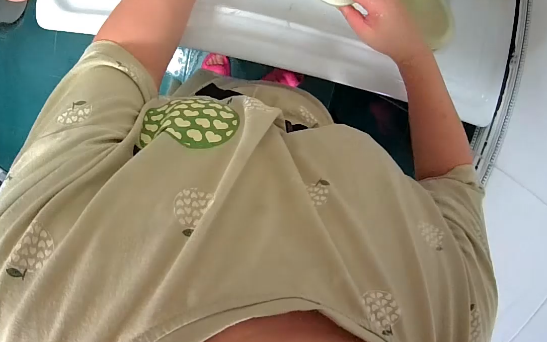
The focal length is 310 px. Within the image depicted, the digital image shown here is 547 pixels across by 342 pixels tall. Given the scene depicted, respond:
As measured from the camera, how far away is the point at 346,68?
16.15 inches

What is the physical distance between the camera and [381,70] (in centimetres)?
41.7

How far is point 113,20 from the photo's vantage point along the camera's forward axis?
0.854 feet

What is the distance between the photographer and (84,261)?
0.13 m

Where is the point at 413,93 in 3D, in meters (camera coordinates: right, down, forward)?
(0.181, -0.090, 0.358)

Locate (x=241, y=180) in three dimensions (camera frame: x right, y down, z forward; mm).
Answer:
(-21, 6, 208)

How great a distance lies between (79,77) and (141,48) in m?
0.07

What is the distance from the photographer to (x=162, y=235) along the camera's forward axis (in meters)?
0.16

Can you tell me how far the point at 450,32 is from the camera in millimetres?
423

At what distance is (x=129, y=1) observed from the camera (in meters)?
0.27

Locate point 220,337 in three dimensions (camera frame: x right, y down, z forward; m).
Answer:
(-0.022, 0.081, 0.132)

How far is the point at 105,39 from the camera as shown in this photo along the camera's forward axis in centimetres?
25.4

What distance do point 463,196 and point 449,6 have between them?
1.054ft

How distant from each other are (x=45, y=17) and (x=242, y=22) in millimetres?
290

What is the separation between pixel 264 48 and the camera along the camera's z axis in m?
0.39
